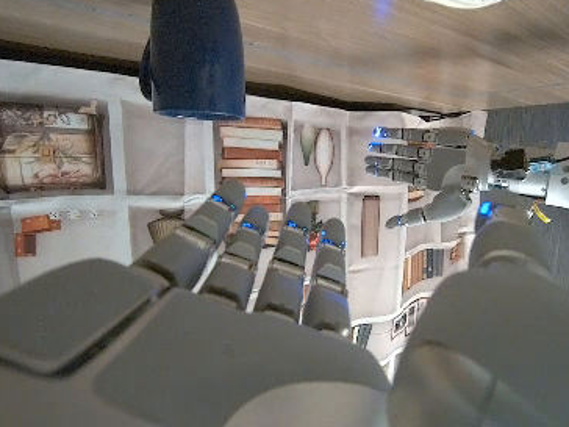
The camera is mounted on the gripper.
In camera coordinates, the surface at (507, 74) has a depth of 538 mm.
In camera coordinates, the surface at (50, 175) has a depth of 600 mm.
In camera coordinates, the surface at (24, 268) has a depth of 594 mm.
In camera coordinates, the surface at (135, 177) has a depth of 650 mm.
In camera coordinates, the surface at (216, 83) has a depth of 320 mm.
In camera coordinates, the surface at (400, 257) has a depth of 988 mm.
